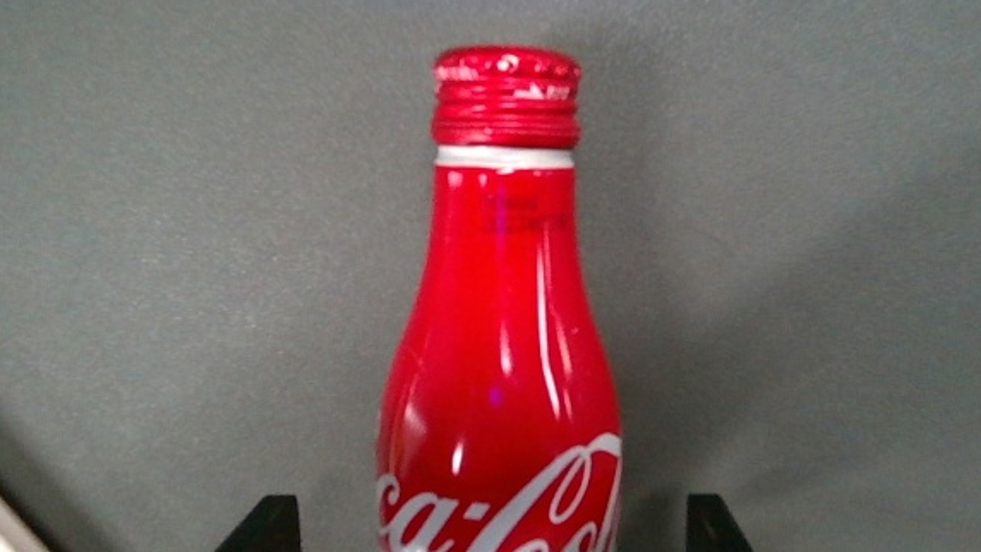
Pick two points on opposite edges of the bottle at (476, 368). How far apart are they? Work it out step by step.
True span ~ 4.0 cm
Edge pixels: (391, 368), (607, 368)
Span in pixels = 607 - 391 = 216 px
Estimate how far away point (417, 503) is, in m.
0.114
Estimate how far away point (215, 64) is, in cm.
15.4
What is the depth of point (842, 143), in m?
0.148
